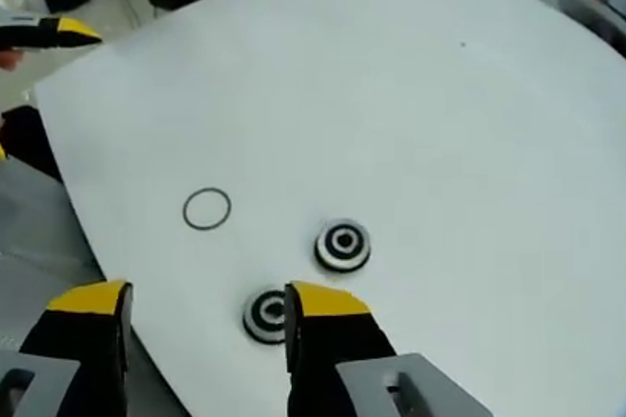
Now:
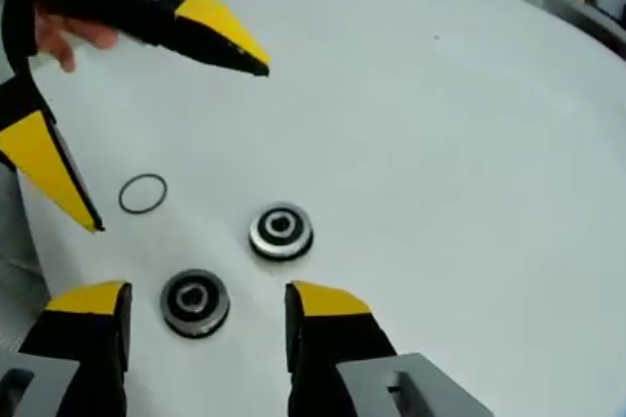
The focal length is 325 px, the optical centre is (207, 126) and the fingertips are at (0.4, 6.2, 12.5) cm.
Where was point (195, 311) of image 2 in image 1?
[277, 322]
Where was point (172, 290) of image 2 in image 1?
[255, 303]
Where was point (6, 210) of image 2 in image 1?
[59, 224]
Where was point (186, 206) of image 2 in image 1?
[252, 221]
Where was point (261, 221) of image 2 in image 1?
[328, 237]
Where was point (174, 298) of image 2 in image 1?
[257, 310]
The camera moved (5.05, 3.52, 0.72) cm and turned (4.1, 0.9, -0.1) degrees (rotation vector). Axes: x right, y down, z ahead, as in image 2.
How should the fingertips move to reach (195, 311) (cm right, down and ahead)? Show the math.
In image 1: (277, 322)
Lens distortion: too large to triangulate
Estimated depth ≈ 16.5 cm
Right of the camera ≈ -0.7 cm
Down from the camera ≈ 10.7 cm
From the fingertips = (right, down, depth) − fingertips = (-0.7, 10.7, 16.5) − (0.4, 6.2, 12.5) = (-1.1, 4.5, 4.0) cm
Between the fingers? no
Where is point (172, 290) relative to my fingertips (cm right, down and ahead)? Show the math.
In image 1: (255, 303)
Lens distortion: too large to triangulate
Estimated depth ≈ 17.9 cm
Right of the camera ≈ -2.1 cm
Down from the camera ≈ 10.0 cm
From the fingertips = (right, down, depth) − fingertips = (-2.1, 10.0, 17.9) − (0.4, 6.2, 12.5) = (-2.5, 3.8, 5.4) cm
Between the fingers? no
